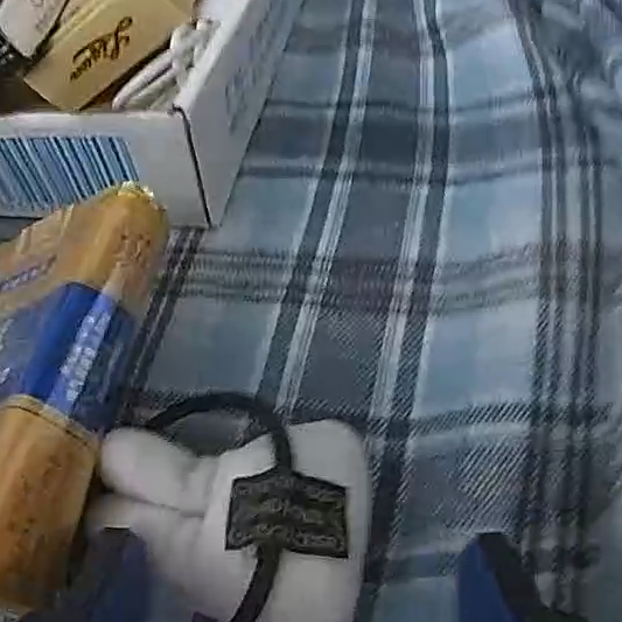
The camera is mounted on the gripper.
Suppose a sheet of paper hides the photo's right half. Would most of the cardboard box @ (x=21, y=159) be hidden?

no

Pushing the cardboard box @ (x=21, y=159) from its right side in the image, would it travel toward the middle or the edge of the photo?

the edge

